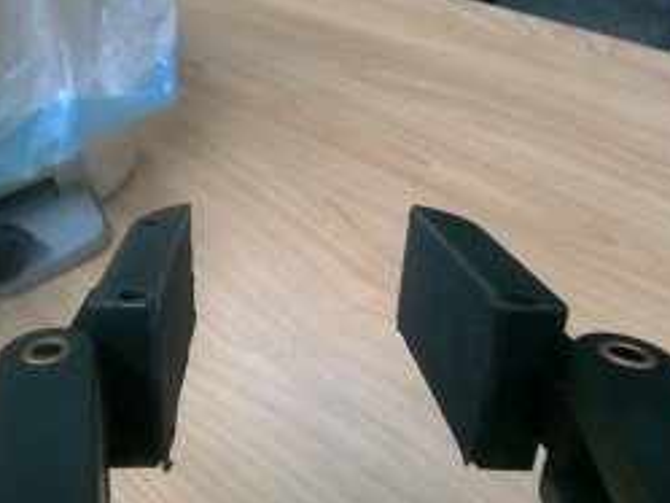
### What's farther from the viewpoint: the spot at 469,404 or the spot at 52,130?
It would be the spot at 52,130.

### Which of the spot at 248,25 and the spot at 71,466 is at the front, depth-wise?
The spot at 71,466 is closer to the camera.

### Does the gap between the lens and the spot at 305,49 exceed 1 m? Yes or no?
No.

### How far from the camera would you say the spot at 87,469 is (metres)?
Close to 0.051 m.

